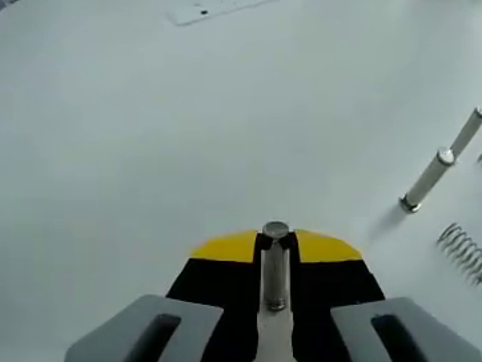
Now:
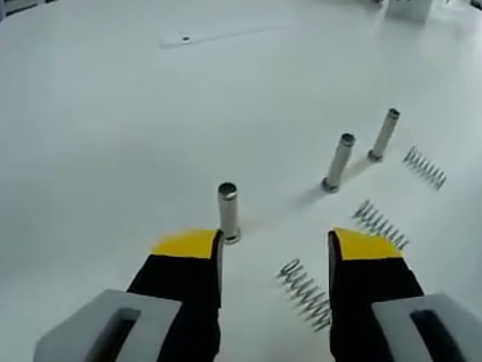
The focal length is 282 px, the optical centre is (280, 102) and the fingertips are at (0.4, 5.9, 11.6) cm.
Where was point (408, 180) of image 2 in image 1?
out of view
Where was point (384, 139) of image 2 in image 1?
[463, 142]
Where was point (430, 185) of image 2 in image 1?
out of view
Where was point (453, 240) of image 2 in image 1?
out of view
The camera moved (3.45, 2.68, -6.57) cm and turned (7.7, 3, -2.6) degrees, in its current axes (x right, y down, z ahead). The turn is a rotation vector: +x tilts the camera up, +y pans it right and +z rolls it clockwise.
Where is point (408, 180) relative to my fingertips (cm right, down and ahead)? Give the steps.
Match in image 1: out of view, so can't triangulate
Depth ≈ 25.1 cm
Right of the camera ≈ 12.6 cm
Down from the camera ≈ 7.7 cm
Offset = (right, down, depth) − fingertips = (12.6, 7.7, 25.1) − (0.4, 5.9, 11.6) = (12.2, 1.8, 13.5) cm
Between the fingers? no
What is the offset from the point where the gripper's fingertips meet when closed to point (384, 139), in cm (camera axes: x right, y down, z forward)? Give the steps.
Match in image 1: (463, 142)
Lens distortion: too large to triangulate
Depth ≈ 25.6 cm
Right of the camera ≈ 9.9 cm
Down from the camera ≈ 3.5 cm
Offset = (right, down, depth) − fingertips = (9.9, 3.5, 25.6) − (0.4, 5.9, 11.6) = (9.5, -2.4, 14.0) cm
Between the fingers? no
